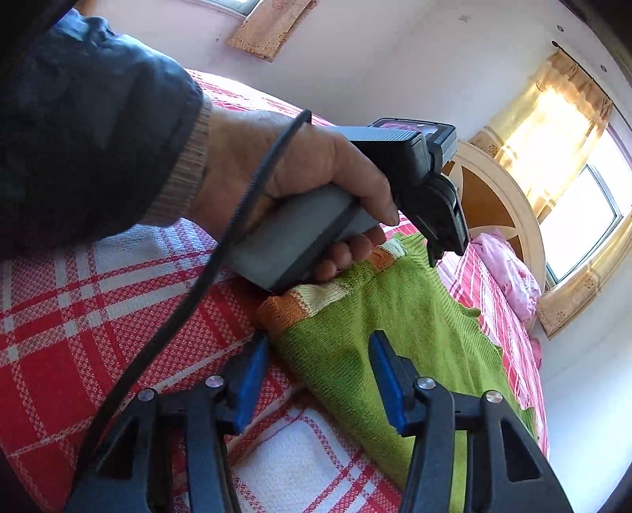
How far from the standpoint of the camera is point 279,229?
0.366 feet

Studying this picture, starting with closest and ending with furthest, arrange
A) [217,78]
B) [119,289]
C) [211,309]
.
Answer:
1. [119,289]
2. [211,309]
3. [217,78]

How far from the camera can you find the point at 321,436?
9.5 cm

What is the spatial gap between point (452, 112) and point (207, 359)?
6.737 feet

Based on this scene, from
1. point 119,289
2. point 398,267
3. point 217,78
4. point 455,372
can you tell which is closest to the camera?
point 119,289

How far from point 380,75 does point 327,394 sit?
7.594 feet

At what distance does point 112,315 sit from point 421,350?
187 mm

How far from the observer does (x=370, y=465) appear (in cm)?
9.6

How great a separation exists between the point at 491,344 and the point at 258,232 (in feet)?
1.088

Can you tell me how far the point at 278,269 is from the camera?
119 mm

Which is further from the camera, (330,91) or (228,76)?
(330,91)

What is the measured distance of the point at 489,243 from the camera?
1.130m

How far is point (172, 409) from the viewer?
61mm

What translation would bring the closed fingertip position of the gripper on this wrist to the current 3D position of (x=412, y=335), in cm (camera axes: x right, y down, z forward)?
(6.7, 1.1, 3.5)

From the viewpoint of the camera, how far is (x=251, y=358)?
0.092m

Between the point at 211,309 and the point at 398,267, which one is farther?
the point at 398,267

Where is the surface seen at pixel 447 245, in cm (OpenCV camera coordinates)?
(11.3, -2.2, 19.1)

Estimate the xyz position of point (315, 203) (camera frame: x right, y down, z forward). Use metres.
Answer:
(-0.002, -0.034, 0.119)

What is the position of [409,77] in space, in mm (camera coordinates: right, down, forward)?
(750, -1592, 1416)

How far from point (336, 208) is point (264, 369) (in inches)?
3.52

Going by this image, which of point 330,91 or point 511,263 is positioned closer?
point 511,263

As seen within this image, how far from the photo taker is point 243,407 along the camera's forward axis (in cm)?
6.8

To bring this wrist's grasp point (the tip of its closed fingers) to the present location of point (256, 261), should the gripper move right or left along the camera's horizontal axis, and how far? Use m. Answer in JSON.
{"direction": "left", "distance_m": 0.029}

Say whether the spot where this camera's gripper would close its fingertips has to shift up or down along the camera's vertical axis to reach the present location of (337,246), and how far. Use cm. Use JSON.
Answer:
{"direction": "up", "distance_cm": 5.1}

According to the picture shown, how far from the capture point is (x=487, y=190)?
1.315 meters

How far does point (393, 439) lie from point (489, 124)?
198.2 cm

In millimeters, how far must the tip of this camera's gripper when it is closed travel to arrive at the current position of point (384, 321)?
50
